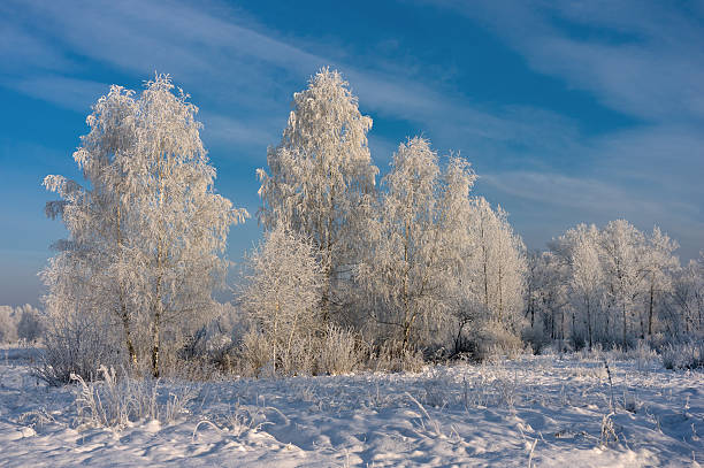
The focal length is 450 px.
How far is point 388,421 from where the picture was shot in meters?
4.34

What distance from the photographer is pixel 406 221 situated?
15.8 metres

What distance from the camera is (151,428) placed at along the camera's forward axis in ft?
13.5

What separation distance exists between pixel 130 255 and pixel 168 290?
5.29 feet

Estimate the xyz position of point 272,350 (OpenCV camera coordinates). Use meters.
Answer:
(-2.37, 3.45, 13.38)

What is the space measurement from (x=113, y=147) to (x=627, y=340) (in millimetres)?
30175

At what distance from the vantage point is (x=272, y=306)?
1344 cm

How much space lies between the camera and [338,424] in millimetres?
4297

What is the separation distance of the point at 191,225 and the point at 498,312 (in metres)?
17.8

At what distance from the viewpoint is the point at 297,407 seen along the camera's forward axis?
529 centimetres

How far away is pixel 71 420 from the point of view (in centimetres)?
453

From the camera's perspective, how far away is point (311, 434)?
13.3ft

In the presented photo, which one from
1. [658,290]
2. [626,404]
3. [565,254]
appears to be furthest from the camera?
[565,254]

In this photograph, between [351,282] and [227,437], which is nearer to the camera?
[227,437]

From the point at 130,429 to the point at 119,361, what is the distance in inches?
252

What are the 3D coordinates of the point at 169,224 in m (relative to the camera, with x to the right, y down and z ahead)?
(-5.84, -0.29, 14.46)

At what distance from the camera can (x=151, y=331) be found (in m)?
14.6

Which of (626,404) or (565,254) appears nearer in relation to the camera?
(626,404)

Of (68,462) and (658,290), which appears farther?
(658,290)

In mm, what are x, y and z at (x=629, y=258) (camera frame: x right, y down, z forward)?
(20164, 1753, 32750)

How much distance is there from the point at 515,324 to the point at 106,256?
21870mm

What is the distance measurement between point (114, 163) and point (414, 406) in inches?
549

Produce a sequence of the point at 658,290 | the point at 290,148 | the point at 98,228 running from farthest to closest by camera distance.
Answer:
1. the point at 658,290
2. the point at 290,148
3. the point at 98,228
